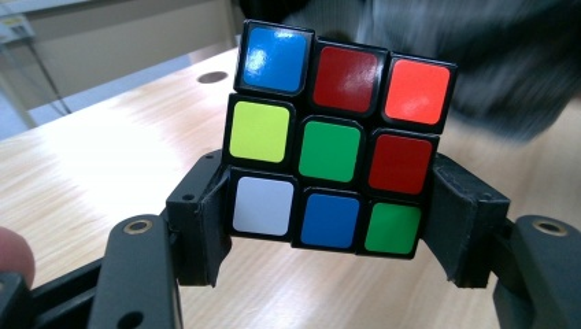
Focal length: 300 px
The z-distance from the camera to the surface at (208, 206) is 7.5 cm.
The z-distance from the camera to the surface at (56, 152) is 33.9 cm.
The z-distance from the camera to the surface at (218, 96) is 42.2 cm.
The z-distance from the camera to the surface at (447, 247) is 7.9 cm.
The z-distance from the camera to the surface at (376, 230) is 8.8 cm.
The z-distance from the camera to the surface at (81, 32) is 127.1 cm.
